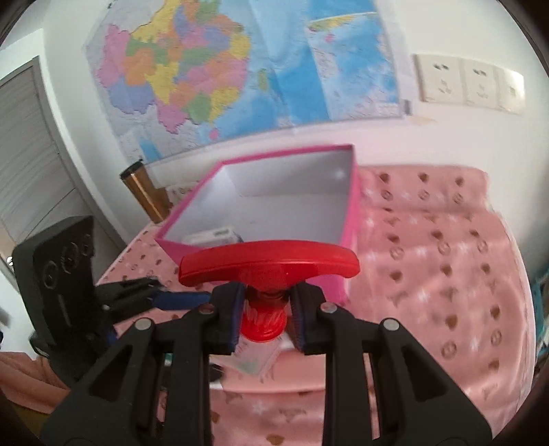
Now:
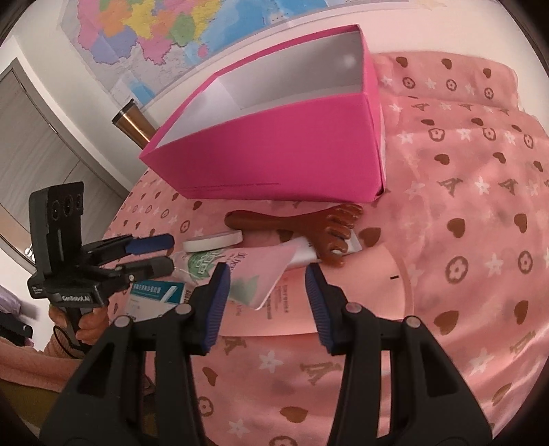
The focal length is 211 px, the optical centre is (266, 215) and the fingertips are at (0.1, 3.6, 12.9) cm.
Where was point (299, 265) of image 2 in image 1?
[281, 349]
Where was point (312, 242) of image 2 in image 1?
[290, 334]
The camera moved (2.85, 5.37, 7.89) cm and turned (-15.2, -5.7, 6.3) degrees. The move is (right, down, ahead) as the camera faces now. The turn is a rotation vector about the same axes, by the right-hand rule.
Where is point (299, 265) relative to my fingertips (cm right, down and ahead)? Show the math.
Same point in image 1: (281, 349)
Lens distortion: too large to triangulate
Depth by eye: about 15.6 cm
Right of the camera = (x - centre x) * depth / focal length = (299 - 266) * 15.6 / 211 = 2.4 cm
Down from the camera = (y - centre y) * depth / focal length = (265 - 215) * 15.6 / 211 = 3.7 cm
Offset = (right, down, depth) - fingertips = (2.4, 3.7, 15.6) - (0.1, 3.6, 12.9) = (2.3, 0.1, 2.7) cm
Between the fingers? no
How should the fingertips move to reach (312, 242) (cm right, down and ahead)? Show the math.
Same point in image 1: (290, 334)
Lens distortion: too large to triangulate
Depth by eye: about 15.6 cm
Right of the camera = (x - centre x) * depth / focal length = (312 - 266) * 15.6 / 211 = 3.4 cm
Down from the camera = (y - centre y) * depth / focal length = (242 - 215) * 15.6 / 211 = 2.0 cm
Offset = (right, down, depth) - fingertips = (3.4, 2.0, 15.6) - (0.1, 3.6, 12.9) = (3.3, -1.6, 2.7) cm
Between the fingers? no
